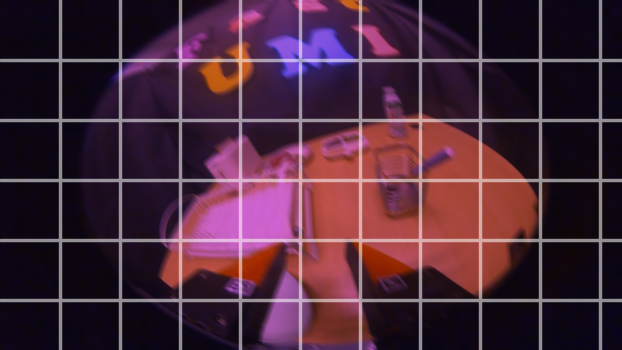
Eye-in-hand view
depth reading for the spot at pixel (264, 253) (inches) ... 4.4
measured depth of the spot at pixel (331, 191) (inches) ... 14.9
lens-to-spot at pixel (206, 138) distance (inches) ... 28.7
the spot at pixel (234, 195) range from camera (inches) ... 20.2
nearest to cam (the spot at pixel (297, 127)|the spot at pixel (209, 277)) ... spot at pixel (209, 277)
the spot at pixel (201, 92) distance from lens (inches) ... 22.3
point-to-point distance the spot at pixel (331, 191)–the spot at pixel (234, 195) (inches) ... 13.9
